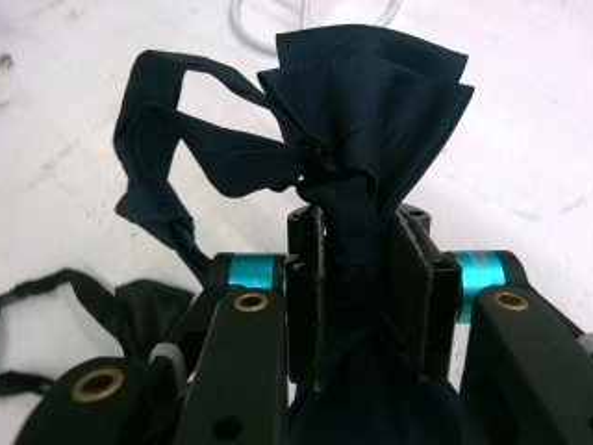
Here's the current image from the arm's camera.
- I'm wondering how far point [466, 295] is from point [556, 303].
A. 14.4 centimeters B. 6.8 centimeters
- A. 14.4 centimeters
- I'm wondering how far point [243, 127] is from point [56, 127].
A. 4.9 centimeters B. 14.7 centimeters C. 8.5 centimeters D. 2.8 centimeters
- B. 14.7 centimeters
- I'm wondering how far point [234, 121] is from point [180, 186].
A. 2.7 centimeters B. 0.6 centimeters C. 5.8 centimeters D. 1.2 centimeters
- C. 5.8 centimeters
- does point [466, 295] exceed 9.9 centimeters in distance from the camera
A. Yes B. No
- B. No
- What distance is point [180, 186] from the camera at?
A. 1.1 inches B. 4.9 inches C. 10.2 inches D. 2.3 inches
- C. 10.2 inches
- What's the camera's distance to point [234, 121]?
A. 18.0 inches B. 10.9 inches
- B. 10.9 inches
